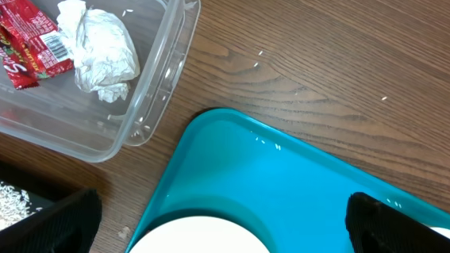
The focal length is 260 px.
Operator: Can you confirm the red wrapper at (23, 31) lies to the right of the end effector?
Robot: No.
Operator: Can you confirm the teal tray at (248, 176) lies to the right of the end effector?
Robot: Yes.
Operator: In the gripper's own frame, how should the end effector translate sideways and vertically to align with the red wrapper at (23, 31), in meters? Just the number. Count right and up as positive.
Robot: [-0.189, 0.034]
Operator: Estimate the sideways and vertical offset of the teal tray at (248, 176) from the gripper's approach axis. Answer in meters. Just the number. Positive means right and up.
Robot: [0.028, -0.132]
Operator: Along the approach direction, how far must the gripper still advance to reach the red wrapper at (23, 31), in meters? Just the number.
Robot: 0.178
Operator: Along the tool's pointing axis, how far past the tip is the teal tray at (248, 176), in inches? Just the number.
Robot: 6.7
